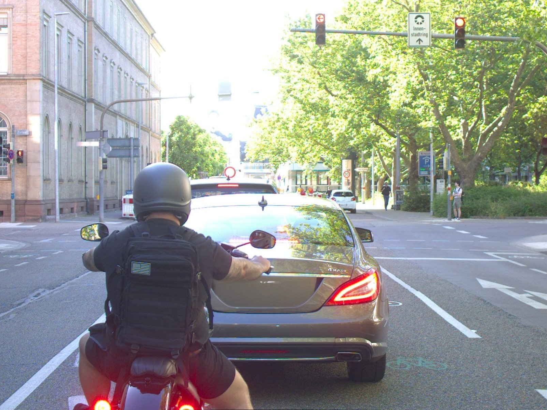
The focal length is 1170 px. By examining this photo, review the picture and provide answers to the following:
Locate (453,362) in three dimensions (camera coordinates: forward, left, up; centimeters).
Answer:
(1019, -157, -136)

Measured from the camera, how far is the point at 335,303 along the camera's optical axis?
314 inches

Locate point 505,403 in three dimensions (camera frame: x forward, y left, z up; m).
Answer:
(8.27, -1.63, -1.39)

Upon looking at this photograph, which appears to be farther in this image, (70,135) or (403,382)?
(70,135)

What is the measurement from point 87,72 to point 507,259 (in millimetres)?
36543

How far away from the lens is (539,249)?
29335 millimetres

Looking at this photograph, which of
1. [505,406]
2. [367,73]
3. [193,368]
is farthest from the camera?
[367,73]

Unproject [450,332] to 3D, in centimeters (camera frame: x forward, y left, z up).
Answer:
(1216, -184, -131)

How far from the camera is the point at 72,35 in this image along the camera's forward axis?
53.8 meters

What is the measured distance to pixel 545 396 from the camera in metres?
8.63

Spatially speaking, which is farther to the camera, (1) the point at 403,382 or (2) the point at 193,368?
(1) the point at 403,382

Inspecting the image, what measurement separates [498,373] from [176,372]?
550 cm

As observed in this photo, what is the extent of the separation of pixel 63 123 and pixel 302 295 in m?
44.5

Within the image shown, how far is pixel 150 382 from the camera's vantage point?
4.59 meters

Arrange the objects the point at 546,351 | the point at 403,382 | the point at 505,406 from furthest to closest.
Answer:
the point at 546,351 → the point at 403,382 → the point at 505,406

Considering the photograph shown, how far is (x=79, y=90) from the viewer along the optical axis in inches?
2155

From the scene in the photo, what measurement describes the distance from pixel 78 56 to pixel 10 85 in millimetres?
7289

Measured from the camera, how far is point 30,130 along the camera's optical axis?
48.0 metres

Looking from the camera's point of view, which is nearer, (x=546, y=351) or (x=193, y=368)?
(x=193, y=368)

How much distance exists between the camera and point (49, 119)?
48.3m

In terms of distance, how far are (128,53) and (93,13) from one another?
492 inches

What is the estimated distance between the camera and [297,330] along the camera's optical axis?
309 inches

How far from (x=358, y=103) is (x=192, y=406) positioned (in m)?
66.7
